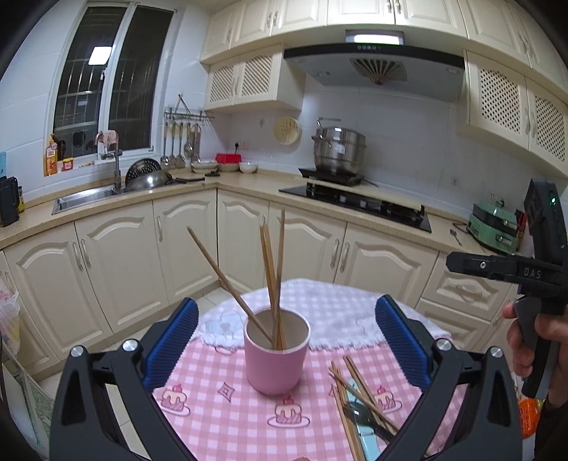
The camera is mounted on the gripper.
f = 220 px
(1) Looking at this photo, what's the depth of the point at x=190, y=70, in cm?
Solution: 124.5 centimeters
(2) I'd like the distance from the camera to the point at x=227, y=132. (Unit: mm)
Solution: 1811 millimeters
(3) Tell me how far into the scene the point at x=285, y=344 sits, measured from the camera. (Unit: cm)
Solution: 26.9 centimeters
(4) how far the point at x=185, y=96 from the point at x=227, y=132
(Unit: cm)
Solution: 55.6 centimeters
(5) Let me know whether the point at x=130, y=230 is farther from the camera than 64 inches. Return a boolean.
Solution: false
